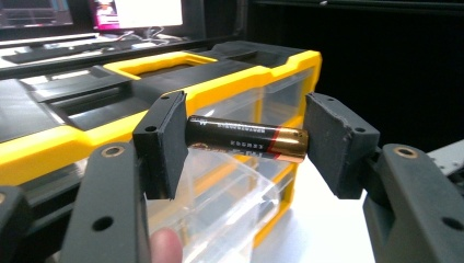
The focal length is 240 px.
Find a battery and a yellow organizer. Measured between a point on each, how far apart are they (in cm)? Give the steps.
Battery: at (246, 138), depth ≈ 11.7 cm
Yellow organizer: at (77, 139), depth ≈ 13.2 cm
Offset across the image ≈ 9.4 cm
Depth offset = 13.2 - 11.7 = 1.5 cm
Straight-line distance = sqrt(offset across the image^2 + depth offset^2) = sqrt(9.4^2 + 1.5^2) = 9.5 cm
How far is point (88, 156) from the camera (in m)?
0.139
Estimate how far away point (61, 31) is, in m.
1.499
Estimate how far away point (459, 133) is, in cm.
98.5
